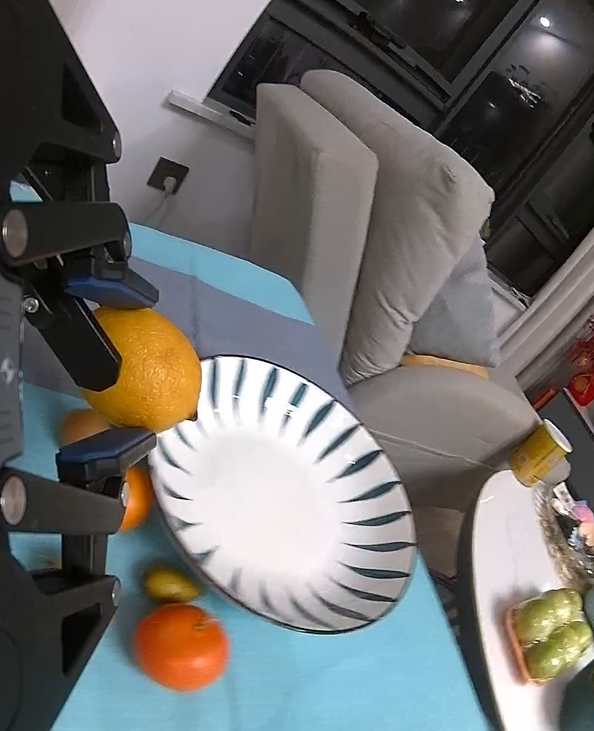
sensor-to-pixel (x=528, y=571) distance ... 628 mm
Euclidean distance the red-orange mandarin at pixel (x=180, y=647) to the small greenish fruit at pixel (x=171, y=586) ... 37 mm
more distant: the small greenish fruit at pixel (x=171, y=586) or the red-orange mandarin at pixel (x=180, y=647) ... The small greenish fruit
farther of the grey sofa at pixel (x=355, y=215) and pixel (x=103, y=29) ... Pixel (x=103, y=29)
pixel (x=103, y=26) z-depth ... 726 mm
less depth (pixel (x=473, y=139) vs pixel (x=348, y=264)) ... Pixel (x=348, y=264)
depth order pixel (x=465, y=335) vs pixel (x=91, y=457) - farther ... Pixel (x=465, y=335)
